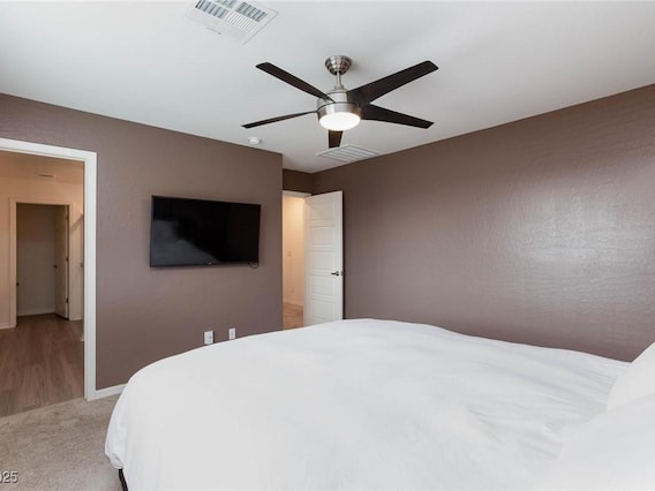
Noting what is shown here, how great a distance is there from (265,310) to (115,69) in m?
2.73

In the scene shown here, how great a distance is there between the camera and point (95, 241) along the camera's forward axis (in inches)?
113

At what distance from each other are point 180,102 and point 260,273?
6.63ft

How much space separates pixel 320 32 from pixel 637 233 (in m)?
2.69

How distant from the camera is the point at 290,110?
2813mm

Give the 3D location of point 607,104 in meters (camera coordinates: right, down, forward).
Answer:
(2.20, -1.11, 2.68)

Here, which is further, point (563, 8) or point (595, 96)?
point (595, 96)

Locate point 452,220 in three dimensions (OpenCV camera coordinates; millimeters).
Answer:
(1338, -265, 3617)

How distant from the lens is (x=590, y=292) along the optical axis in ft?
9.04

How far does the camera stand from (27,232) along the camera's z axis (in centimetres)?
609

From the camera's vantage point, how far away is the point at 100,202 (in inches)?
114

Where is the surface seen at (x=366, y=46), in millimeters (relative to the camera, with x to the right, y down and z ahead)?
(223, -1158, 1955)

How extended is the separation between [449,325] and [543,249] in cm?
119

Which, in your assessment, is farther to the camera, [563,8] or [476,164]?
[476,164]

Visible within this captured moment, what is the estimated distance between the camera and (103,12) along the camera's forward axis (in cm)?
166

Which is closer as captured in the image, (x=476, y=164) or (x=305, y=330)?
(x=305, y=330)

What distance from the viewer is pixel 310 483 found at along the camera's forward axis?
2.71ft

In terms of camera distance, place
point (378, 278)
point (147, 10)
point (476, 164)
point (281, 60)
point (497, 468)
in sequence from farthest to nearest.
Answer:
point (378, 278) > point (476, 164) > point (281, 60) > point (147, 10) > point (497, 468)

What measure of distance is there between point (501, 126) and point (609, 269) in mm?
1548

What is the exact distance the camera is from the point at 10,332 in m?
4.79

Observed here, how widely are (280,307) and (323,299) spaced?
86cm

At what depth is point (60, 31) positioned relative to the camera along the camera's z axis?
1797mm

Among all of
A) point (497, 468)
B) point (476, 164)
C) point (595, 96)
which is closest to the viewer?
point (497, 468)
